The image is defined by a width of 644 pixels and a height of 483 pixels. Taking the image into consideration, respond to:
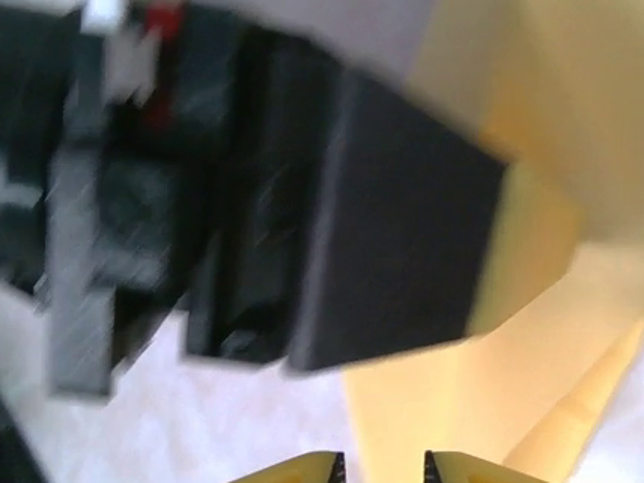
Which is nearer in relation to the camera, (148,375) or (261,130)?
(261,130)

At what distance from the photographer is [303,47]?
105 mm

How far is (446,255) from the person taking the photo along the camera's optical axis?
108 millimetres

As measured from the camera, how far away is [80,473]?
0.336 meters

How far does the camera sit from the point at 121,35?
0.089 metres

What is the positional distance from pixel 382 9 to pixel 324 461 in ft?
0.506

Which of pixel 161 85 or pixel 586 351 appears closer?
pixel 161 85

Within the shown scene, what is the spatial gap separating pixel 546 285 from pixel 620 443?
0.149ft

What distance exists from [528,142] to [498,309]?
0.063 metres

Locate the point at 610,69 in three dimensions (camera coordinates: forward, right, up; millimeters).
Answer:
(141, 72, 43)

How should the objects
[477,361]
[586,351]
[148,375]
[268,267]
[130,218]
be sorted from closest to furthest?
1. [130,218]
2. [268,267]
3. [586,351]
4. [477,361]
5. [148,375]

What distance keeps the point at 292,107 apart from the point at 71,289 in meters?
0.046

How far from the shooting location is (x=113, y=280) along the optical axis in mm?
94

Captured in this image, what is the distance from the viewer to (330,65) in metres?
0.104

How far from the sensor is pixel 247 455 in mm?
235

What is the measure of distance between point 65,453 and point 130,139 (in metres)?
0.311

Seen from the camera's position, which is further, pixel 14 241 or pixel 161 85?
pixel 14 241

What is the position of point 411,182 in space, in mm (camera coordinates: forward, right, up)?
(103, 16, 10)

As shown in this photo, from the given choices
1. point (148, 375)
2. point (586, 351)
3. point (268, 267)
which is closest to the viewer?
point (268, 267)

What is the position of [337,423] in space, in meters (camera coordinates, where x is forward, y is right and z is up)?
(0.202, 0.006, -0.063)

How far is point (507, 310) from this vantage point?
0.382 ft

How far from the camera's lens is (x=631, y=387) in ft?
0.444

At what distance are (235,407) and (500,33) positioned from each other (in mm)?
170
